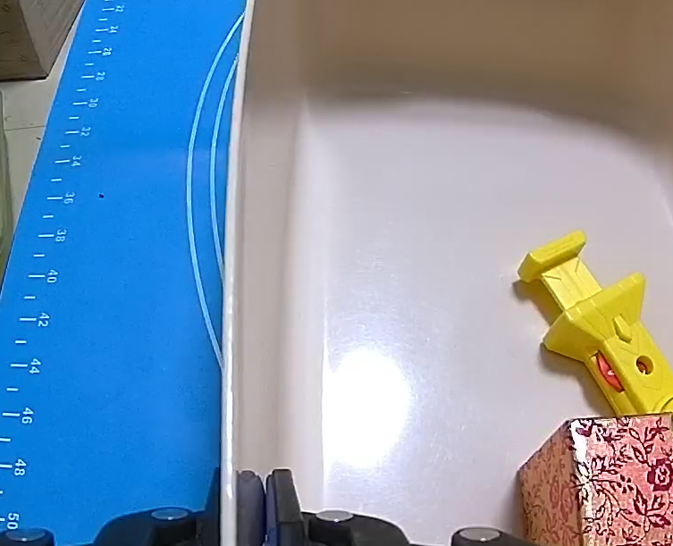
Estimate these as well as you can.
**Question:** Estimate the true distance between pixel x=399, y=197 and pixel x=187, y=365. In meters, please.
**Answer:** 0.110

**Question:** Estimate the true distance between pixel x=196, y=218 and pixel x=602, y=471. In meters, please.
**Answer:** 0.178

**Question:** Estimate the true distance between pixel x=431, y=79 and pixel x=122, y=172. In meters, please.
**Answer:** 0.145

**Question:** Between pixel x=602, y=471 and pixel x=399, y=197, which is nearer the lens?
**Answer:** pixel x=602, y=471

**Question:** Work out how far pixel x=187, y=365 is from the camera's viewpoint. In meters, please.
**Answer:** 0.229

